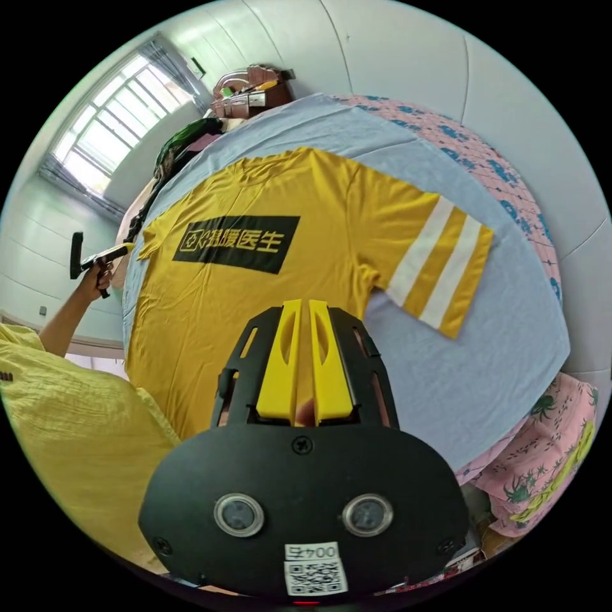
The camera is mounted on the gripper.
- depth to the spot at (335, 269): 254mm
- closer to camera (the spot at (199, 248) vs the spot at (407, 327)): the spot at (407, 327)
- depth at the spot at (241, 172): 383mm
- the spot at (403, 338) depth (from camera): 214mm
